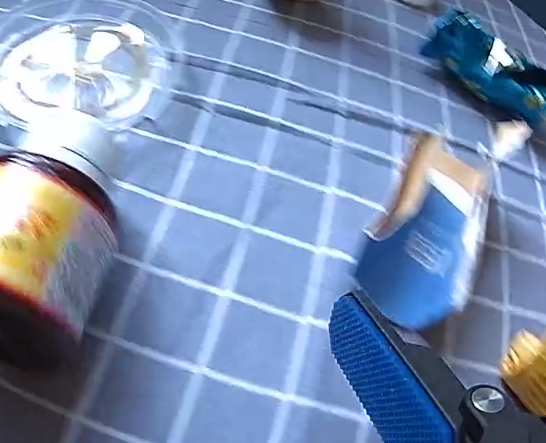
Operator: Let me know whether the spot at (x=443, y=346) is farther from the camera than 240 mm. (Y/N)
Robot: N.
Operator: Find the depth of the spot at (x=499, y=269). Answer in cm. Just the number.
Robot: 18.3
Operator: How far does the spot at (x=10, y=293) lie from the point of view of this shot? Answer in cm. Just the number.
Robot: 9.5
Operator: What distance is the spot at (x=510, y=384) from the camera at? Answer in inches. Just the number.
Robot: 6.1
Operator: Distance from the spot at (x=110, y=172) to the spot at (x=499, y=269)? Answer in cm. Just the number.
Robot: 15.0
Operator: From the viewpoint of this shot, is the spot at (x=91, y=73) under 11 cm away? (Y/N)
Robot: N.
